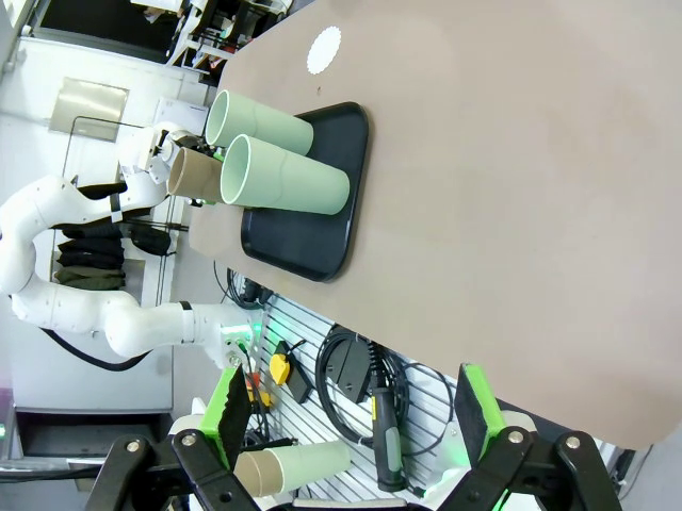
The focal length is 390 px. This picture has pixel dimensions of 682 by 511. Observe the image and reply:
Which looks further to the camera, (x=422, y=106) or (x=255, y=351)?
(x=255, y=351)

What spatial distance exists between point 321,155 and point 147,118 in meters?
4.045

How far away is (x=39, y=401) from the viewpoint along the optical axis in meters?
3.531

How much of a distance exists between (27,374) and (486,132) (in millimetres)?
5170

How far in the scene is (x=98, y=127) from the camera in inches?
134.55

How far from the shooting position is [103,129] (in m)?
3.461

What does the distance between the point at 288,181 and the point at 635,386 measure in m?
0.425

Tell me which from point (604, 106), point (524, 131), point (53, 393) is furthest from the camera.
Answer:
point (53, 393)

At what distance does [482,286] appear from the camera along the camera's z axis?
362 mm

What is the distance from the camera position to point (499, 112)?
13.97 inches

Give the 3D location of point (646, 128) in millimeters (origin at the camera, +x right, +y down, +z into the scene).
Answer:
(254, -115, 237)

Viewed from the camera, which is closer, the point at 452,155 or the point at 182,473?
the point at 182,473

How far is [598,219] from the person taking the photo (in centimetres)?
27.4

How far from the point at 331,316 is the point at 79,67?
4.439 metres

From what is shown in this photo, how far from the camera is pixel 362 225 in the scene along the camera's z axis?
50.4cm

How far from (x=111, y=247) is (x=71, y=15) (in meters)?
2.750

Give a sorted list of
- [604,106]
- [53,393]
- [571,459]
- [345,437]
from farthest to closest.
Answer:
[53,393] > [345,437] > [604,106] > [571,459]

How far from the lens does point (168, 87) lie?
12.301ft

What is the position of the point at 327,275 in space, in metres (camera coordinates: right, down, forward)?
(-0.020, 0.013, 0.533)

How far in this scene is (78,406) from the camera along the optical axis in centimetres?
386.4

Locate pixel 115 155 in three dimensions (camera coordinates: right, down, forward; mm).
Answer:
(-2479, -1200, 3610)

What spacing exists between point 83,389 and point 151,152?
181.07 inches

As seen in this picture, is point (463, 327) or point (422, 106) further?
point (422, 106)
